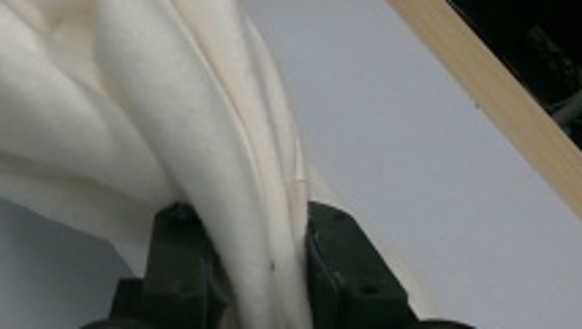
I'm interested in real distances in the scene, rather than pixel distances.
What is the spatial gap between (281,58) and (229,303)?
201 mm

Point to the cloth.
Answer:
[74, 80]

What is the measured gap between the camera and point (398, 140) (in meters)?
0.285

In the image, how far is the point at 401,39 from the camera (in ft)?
1.107

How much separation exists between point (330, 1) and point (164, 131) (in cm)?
25.4

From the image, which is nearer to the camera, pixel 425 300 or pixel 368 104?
pixel 425 300

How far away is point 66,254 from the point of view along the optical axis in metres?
0.172

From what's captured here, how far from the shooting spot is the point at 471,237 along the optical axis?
26.9 cm

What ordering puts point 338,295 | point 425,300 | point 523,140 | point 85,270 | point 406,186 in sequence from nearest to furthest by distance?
point 338,295, point 85,270, point 425,300, point 406,186, point 523,140

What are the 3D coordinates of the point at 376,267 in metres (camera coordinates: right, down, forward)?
(0.012, 0.015, 0.086)

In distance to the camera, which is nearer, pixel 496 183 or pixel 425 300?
pixel 425 300

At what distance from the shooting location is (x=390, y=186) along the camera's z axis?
263 mm

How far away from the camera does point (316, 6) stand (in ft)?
1.044

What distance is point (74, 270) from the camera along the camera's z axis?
0.559 feet

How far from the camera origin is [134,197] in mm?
103

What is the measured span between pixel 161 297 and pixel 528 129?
0.349m

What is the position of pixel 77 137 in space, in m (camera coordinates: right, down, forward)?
(-0.033, -0.004, 0.090)
